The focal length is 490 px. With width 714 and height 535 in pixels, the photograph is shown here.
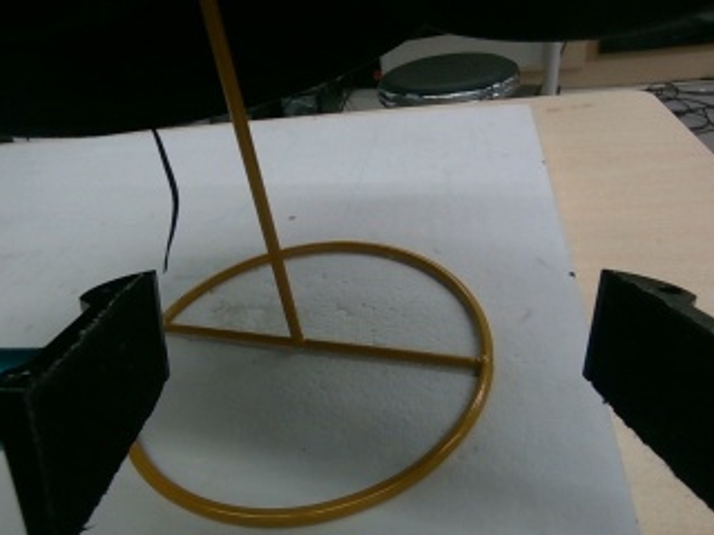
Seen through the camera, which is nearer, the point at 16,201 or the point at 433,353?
the point at 433,353

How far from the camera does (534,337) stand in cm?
20.5

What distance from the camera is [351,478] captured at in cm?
16.1

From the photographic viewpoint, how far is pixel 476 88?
1.038 m

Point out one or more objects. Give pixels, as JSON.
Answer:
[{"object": "thin gold wire stand", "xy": [262, 212]}, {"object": "thin black cord", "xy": [175, 201]}]

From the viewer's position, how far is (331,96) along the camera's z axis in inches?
77.47

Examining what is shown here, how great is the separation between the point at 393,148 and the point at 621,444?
271mm

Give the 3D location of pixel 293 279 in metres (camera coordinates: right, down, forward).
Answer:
(-0.034, 0.007, 0.257)

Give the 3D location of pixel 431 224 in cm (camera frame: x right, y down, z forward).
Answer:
(4.3, -2.5, 28.7)

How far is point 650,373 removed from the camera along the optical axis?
8.4 cm

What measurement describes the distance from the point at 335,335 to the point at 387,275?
0.160ft

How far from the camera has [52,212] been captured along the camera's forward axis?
37.4cm

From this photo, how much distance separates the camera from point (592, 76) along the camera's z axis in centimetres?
231.2

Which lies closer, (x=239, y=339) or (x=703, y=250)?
(x=239, y=339)

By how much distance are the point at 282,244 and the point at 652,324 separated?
0.746 ft

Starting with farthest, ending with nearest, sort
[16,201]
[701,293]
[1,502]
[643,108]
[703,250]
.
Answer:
[643,108] → [16,201] → [703,250] → [701,293] → [1,502]

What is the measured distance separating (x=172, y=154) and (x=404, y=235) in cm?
28.0

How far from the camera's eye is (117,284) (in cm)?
8.3
